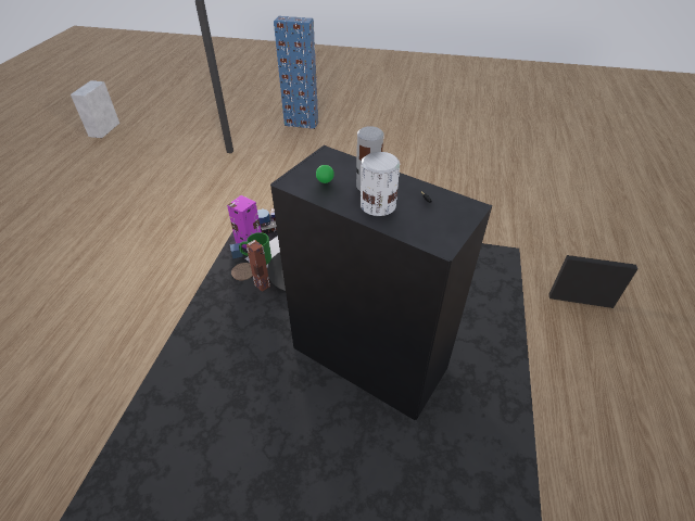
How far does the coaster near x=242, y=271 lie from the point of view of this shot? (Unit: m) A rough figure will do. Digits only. 1.7
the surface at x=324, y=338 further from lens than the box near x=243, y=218 No
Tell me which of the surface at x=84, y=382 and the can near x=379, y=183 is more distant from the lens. surface at x=84, y=382
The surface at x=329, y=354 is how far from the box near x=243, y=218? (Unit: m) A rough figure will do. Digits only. 0.6
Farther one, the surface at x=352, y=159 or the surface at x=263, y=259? surface at x=263, y=259
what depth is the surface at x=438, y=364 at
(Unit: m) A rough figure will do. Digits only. 1.2
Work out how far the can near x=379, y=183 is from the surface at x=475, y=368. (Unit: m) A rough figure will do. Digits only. 0.8
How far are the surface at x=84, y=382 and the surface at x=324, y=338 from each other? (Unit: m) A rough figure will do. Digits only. 1.7
